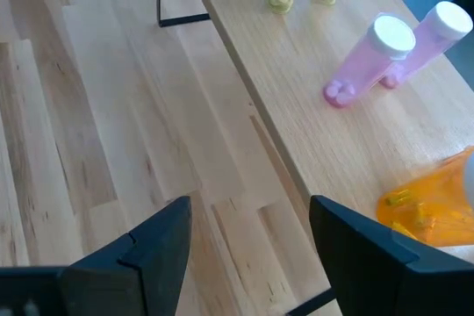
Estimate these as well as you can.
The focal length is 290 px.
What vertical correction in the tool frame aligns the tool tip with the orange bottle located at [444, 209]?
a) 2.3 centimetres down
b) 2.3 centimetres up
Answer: a
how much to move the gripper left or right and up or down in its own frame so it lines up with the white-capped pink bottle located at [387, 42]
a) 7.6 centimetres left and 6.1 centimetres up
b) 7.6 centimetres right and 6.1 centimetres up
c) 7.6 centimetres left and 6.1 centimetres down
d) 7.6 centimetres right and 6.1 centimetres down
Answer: b
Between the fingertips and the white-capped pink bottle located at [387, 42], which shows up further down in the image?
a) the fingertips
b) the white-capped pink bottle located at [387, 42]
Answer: a
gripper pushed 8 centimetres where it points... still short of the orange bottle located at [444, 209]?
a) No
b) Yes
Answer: a
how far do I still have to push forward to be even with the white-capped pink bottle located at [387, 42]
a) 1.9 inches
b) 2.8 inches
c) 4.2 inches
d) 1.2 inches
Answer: b
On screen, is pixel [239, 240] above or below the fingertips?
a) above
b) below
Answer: b
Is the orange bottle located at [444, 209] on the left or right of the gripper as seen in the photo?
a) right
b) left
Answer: a
